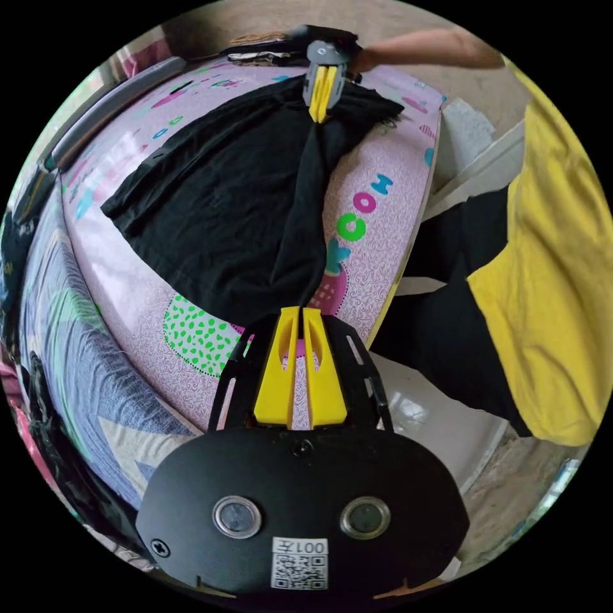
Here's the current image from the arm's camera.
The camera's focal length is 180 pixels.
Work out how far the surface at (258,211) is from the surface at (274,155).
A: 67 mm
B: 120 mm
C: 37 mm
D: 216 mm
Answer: B
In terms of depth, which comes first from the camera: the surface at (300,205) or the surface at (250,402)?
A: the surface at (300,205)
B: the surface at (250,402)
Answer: B
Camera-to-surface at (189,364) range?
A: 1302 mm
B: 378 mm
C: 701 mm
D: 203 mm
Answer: D
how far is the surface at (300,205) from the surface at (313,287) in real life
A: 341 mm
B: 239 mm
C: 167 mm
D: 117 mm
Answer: D
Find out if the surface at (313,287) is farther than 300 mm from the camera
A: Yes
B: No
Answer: B
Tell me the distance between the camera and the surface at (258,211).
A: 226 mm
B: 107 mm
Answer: A
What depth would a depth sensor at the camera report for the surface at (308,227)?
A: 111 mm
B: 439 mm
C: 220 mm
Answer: C
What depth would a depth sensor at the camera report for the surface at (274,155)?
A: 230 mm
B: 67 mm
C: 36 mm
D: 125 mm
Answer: A
